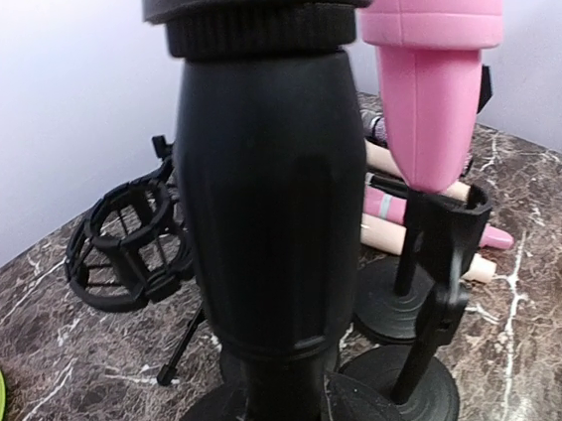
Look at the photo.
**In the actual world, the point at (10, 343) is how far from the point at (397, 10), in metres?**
0.501 m

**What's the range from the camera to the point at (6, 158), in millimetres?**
418 mm

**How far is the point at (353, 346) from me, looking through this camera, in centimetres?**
30.2 cm

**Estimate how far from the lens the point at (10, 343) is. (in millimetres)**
319 mm

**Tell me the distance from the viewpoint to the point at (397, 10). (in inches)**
2.0 in

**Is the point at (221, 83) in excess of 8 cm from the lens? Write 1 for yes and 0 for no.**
0

